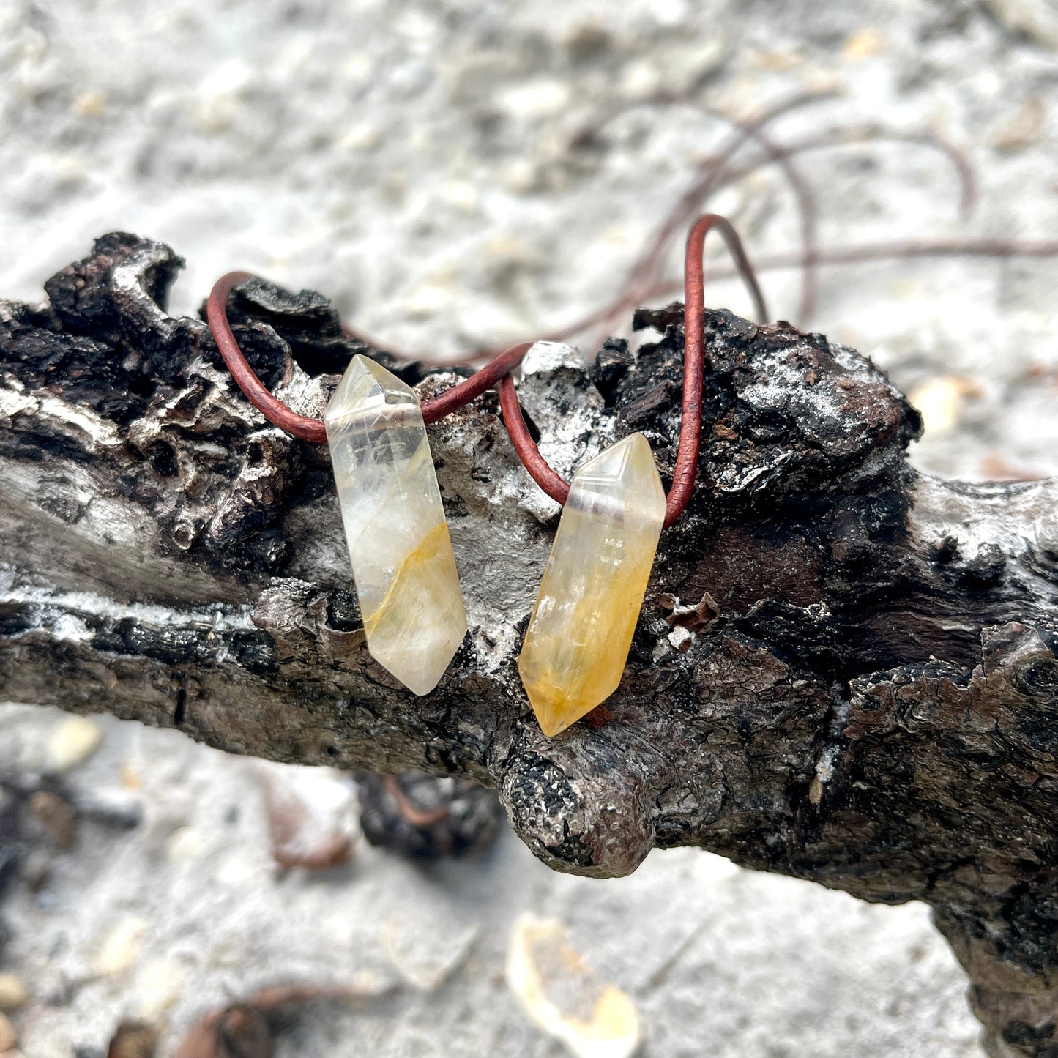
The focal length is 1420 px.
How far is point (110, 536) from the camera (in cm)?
16.0
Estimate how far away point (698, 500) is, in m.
0.151
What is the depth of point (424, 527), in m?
0.150
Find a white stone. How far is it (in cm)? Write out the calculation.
Position in the image: (395, 525)
Endpoints: (360, 356), (427, 693)
Apparent span = √((427 − 360)² + (693 − 356)²) = 344 px
True span ≈ 3.6 cm
Distance = focal length × true span / apparent span = 1420 × 3.6 / 344 = 14.9 cm
